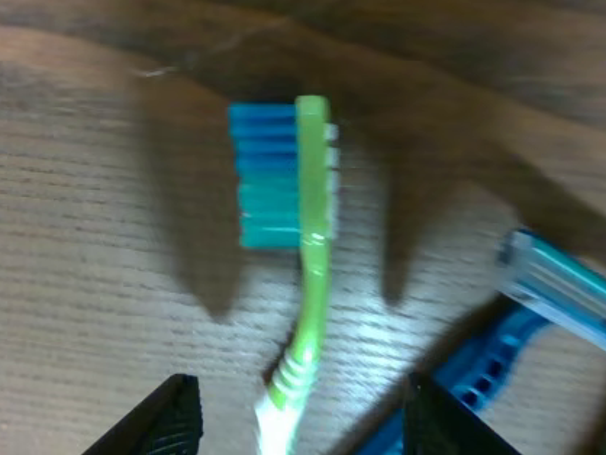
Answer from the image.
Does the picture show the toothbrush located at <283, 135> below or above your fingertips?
Above.
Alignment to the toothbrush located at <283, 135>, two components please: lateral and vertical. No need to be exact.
0 centimeters to the left, then 5 centimeters up.
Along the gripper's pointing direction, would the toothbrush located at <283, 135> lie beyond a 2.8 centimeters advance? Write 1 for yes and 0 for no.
0
